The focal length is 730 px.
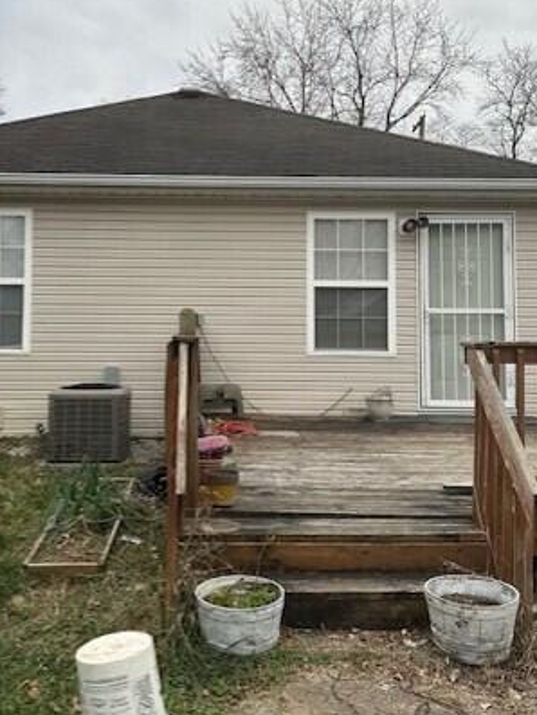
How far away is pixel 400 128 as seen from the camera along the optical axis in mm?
24543

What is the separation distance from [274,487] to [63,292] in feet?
11.2

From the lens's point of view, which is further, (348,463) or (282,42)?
(282,42)

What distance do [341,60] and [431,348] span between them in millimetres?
19481

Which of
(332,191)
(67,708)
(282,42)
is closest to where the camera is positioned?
(67,708)

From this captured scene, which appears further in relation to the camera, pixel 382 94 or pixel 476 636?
pixel 382 94

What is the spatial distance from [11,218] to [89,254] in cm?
82

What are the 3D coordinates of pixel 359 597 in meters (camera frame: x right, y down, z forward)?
(0.40, 1.06, 3.43)

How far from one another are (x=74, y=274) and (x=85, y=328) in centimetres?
53

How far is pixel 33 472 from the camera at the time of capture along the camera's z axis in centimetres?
582

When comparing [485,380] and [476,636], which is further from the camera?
[485,380]

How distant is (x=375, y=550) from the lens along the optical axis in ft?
11.9

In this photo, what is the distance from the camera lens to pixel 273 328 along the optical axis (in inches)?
277

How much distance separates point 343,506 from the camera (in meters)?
4.05

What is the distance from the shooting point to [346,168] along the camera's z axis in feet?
22.9

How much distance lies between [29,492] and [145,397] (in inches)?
73.4

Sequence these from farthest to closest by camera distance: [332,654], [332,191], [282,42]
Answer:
[282,42] → [332,191] → [332,654]

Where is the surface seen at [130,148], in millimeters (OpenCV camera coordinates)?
(-1433, -2176, 7299)

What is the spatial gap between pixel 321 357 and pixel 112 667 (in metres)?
4.98

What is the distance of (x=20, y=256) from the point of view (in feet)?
22.2

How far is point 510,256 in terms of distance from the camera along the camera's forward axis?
7.07 metres

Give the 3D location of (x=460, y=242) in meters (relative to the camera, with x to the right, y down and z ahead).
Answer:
(1.84, -1.12, 7.08)

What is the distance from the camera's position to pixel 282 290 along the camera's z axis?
7001mm
